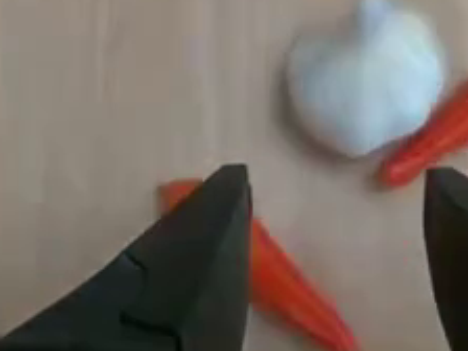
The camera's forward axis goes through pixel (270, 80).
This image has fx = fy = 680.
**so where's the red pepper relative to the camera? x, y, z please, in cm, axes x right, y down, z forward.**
(0.3, 4.4, 14.9)

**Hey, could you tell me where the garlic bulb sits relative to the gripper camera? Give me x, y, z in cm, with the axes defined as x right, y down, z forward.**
(2.0, 0.0, 14.7)

